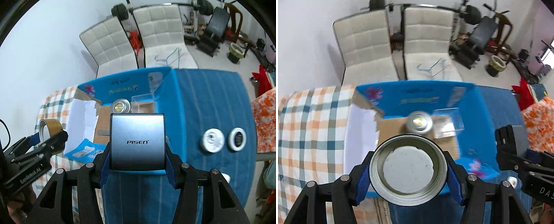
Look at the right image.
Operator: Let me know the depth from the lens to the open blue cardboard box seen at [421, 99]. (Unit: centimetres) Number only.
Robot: 31.6
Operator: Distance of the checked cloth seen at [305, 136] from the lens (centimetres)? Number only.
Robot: 29.4
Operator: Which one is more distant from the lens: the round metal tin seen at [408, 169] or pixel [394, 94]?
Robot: pixel [394, 94]
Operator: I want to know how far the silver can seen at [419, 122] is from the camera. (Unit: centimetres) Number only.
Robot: 30.1
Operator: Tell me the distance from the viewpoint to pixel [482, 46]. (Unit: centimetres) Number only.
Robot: 132.5
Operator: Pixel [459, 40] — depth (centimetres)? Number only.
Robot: 158.8
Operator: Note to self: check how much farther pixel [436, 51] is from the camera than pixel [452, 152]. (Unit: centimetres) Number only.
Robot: 63.7
